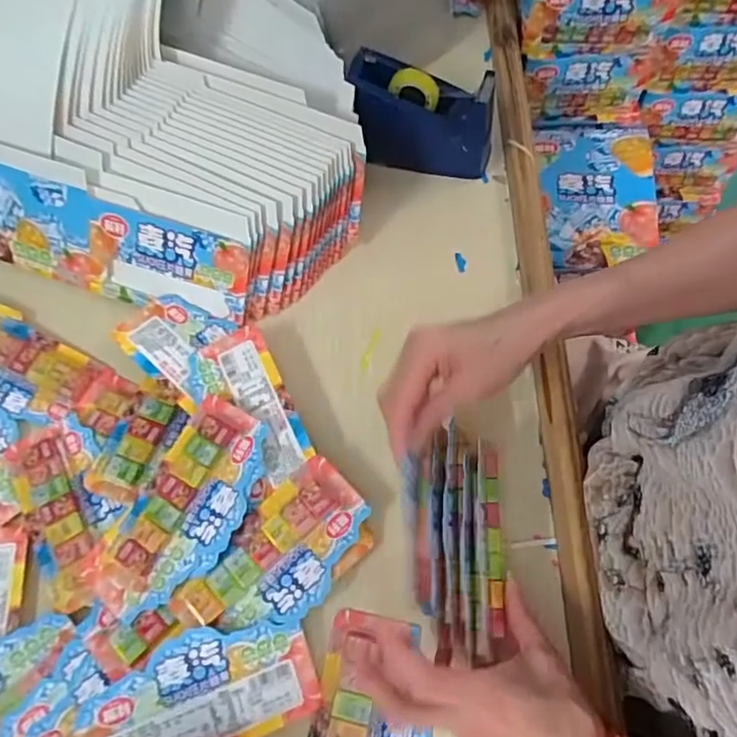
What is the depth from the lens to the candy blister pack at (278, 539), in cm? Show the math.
Edges: (338, 471), (182, 627)
Physical size across the line of sight ≈ 15.6 cm
Size in pixels = √((338 − 182)² + (627 − 471)²) = 221 px
Focal length ≈ 580 px
Depth = focal length × physical size / size in pixels = 580 × 15.6 / 221 = 40.9 cm
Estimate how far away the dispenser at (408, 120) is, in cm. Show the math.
Edges: (346, 79), (494, 78)
Physical size across the line of sight ≈ 13.4 cm
Size in pixels = √((494 − 346)² + (79 − 78)²) = 148 px
Depth = focal length × physical size / size in pixels = 580 × 13.4 / 148 = 52.5 cm
